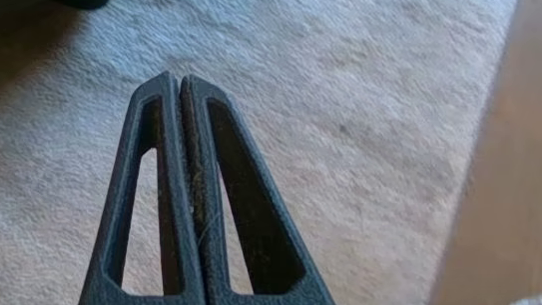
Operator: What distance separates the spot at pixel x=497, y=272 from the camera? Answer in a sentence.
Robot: The spot at pixel x=497, y=272 appears at a camera distance of 0.954 meters.
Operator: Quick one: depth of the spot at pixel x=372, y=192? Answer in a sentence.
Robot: The camera's distance to the spot at pixel x=372, y=192 comes out to 0.933 meters.
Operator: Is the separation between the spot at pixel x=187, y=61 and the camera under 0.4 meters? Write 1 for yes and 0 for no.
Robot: 0
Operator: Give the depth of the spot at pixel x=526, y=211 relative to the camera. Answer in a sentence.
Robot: The distance between the lens and the spot at pixel x=526, y=211 is 1.014 meters.
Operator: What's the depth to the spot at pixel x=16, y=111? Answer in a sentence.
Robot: The camera's distance to the spot at pixel x=16, y=111 comes out to 0.800 meters.
